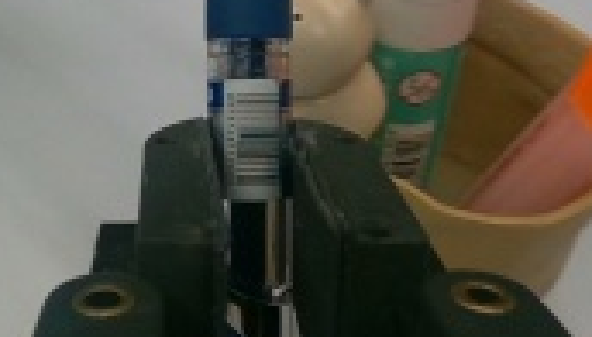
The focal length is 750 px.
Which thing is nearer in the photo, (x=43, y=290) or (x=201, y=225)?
(x=201, y=225)

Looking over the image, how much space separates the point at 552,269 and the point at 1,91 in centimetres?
19.3

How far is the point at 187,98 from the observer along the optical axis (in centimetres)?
26.5

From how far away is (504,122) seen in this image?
208 millimetres

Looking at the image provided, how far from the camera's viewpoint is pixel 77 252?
22.4 cm

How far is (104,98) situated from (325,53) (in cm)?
14.0

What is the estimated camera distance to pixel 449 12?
162mm

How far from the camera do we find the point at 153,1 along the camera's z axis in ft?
0.974

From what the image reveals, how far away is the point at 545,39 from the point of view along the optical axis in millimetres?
184

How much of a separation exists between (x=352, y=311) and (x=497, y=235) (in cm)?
8.1

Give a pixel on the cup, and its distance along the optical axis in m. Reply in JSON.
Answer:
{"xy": [511, 245], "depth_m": 0.152}

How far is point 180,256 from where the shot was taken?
7.1 centimetres

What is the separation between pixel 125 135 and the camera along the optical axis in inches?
9.98

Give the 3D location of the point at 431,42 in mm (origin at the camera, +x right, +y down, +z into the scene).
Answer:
(29, -27, 167)

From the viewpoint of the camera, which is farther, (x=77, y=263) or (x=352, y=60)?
(x=77, y=263)

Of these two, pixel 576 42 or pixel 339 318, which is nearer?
pixel 339 318

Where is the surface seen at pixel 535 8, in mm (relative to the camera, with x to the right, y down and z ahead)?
(55, -38, 183)

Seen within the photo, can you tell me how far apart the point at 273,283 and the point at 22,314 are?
14.4 centimetres
